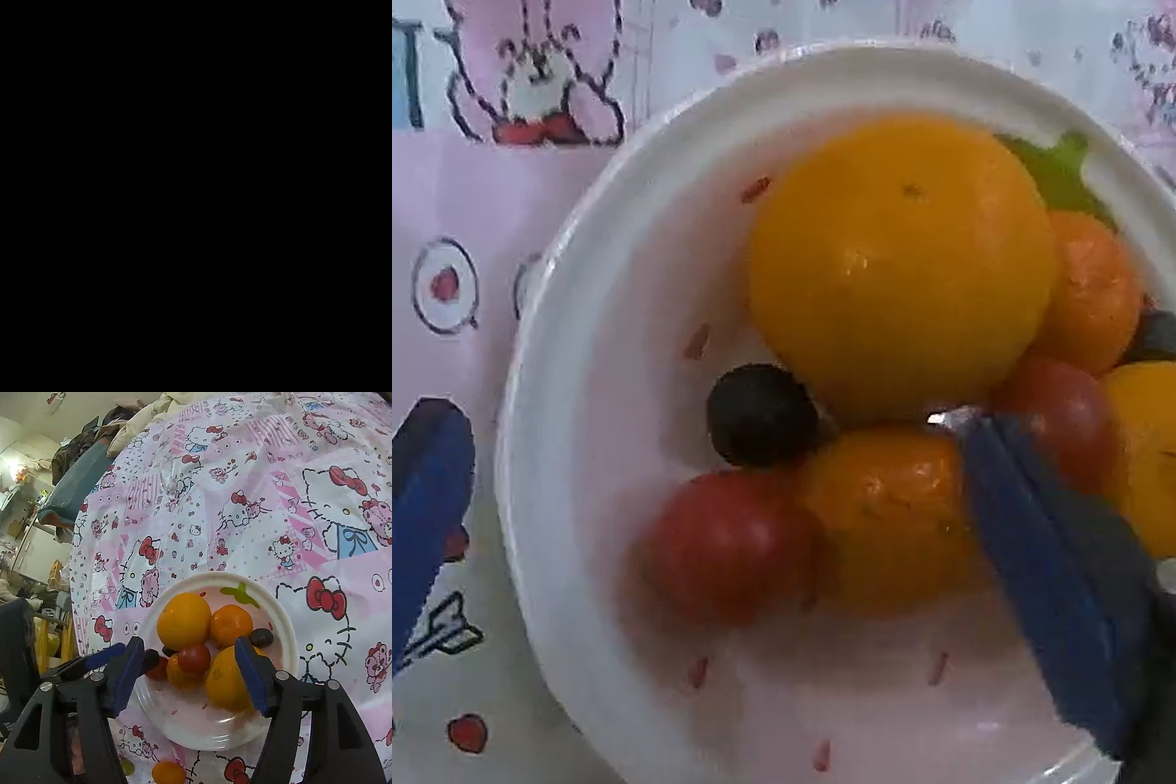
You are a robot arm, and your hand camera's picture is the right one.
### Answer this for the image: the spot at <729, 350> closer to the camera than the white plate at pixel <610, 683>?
No.

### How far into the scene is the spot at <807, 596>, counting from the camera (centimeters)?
About 17.7 cm.

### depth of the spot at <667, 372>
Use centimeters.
Looks like 16.5 cm.

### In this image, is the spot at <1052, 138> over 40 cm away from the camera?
No.

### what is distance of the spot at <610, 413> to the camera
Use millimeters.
Somewhere near 156 mm.

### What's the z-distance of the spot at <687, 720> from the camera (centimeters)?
Depth: 15.1 cm.

